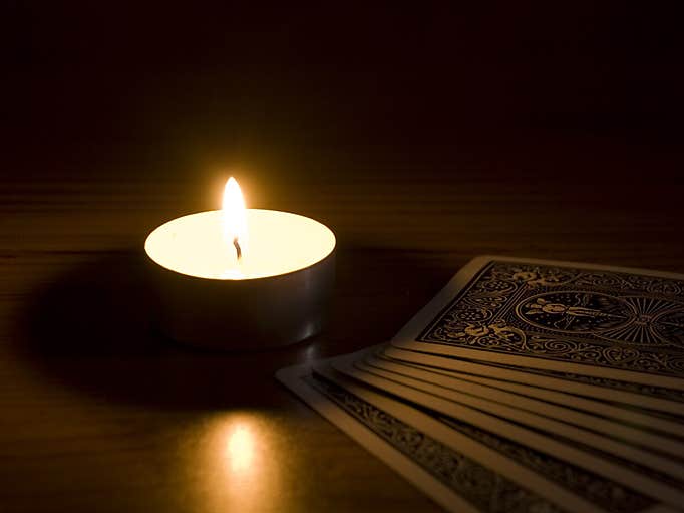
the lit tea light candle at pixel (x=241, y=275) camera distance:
33.0 cm
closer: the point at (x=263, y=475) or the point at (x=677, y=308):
The point at (x=263, y=475)
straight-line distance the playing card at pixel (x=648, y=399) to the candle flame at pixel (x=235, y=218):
9.8 cm
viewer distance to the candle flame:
32.9 cm
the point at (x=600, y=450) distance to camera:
27.5 cm
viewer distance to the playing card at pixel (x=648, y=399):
28.8 cm
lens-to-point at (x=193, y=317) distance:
30.8 cm
